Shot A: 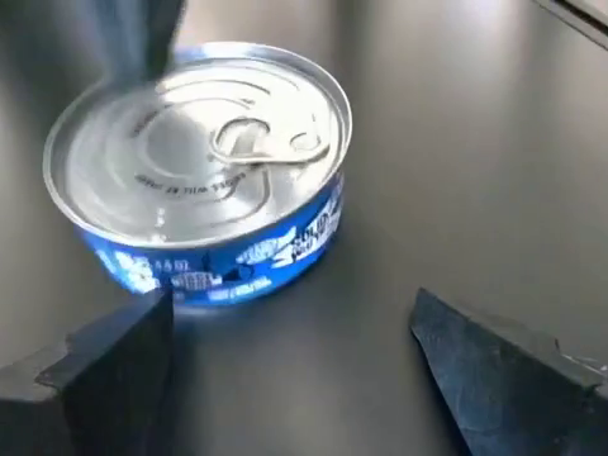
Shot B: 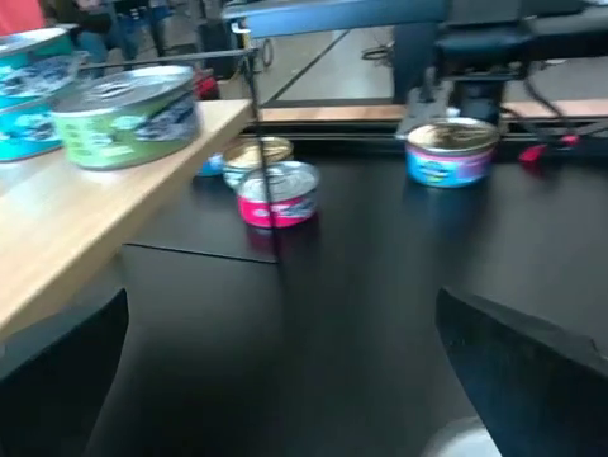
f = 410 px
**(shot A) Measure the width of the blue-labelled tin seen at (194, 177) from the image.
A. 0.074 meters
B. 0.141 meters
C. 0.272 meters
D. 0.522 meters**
A

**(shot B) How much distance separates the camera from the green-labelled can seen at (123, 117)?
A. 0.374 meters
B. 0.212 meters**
B

